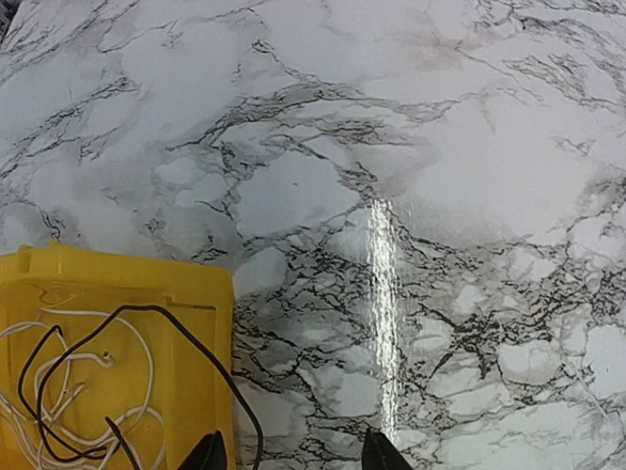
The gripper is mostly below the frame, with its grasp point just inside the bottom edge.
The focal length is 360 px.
Q1. Along the direction of approach, how far does the yellow bin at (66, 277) lie ahead of the tips in inches? Tell me briefly.
A1. Close to 0.9 in.

Q2. In the gripper's frame, what's the up/down move from the current aim to the yellow bin in inches? Tell me briefly.
A2. I'd say 1.7 in up.

Q3. From the jaws, how far left or right is the yellow bin in inches? Tell me briefly.
A3. That's 2.7 in left.

